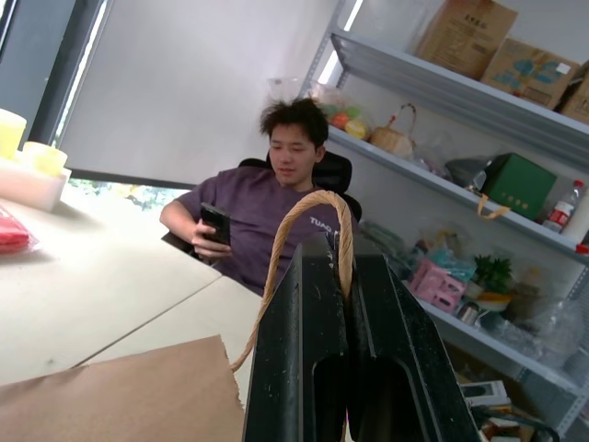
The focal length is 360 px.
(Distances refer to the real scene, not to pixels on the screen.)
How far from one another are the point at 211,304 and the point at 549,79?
5.002 feet

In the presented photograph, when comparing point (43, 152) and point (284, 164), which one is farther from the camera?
point (284, 164)

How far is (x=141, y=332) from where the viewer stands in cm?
41.7

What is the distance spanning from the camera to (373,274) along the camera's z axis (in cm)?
7.1

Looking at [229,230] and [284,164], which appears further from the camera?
[284,164]

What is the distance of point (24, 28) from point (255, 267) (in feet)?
2.63

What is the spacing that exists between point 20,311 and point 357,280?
407 mm

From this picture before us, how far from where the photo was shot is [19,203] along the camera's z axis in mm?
560

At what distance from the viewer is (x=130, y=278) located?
0.52 m

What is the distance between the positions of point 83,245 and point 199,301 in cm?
19.2

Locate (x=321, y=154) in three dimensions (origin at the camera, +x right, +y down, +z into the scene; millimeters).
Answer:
(94, -226, 1230)

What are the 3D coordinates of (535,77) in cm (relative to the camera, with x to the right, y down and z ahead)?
(92.9, -55.3, 138.3)

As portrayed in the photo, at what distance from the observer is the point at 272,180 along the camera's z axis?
1199 mm

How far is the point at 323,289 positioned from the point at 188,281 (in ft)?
1.86

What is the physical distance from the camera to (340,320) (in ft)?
0.20

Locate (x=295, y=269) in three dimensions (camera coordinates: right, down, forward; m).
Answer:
(0.000, 0.010, 0.076)

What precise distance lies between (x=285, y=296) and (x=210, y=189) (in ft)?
3.77

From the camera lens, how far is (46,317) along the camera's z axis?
365mm

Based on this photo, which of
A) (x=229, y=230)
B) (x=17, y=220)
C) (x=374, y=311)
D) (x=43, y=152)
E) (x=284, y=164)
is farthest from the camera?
(x=284, y=164)

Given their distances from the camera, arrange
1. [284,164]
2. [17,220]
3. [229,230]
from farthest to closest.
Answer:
1. [284,164]
2. [229,230]
3. [17,220]

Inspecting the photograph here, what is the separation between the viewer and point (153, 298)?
496 mm

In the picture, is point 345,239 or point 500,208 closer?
point 345,239

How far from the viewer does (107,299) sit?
0.44m
